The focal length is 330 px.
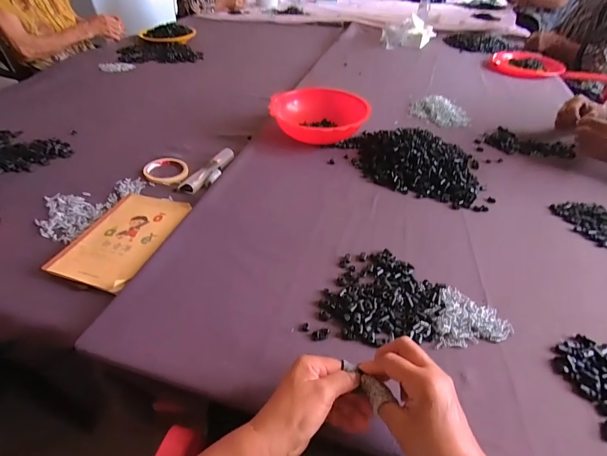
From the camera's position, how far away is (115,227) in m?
0.59

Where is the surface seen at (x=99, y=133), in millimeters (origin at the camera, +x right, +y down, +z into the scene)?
(-561, -259, 896)

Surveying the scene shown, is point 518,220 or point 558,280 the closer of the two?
point 558,280

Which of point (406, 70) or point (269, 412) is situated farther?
point (406, 70)

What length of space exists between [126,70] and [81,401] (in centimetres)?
116.4

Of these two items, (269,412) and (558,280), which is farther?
(558,280)

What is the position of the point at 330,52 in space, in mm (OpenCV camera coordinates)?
(122, -787, 1466)

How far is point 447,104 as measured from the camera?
3.312 ft

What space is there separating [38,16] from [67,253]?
1.22m

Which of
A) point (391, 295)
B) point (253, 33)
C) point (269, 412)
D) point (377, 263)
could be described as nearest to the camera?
point (269, 412)

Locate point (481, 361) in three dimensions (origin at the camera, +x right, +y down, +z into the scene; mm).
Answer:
(232, 174, 425)

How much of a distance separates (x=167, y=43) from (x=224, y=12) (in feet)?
2.78

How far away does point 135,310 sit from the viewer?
45.2 cm

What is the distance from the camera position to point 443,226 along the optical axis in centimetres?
61.6

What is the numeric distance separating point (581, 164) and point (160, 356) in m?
1.05

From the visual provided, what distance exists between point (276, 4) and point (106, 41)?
1384 mm

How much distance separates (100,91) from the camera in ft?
3.68

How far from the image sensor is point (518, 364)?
1.379ft

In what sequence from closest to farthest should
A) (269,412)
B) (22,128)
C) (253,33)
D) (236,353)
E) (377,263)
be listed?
(269,412) < (236,353) < (377,263) < (22,128) < (253,33)

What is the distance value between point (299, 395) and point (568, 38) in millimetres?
2061

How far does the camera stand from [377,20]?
170.6cm

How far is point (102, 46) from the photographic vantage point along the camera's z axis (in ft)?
4.90

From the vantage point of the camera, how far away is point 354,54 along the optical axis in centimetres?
143.7
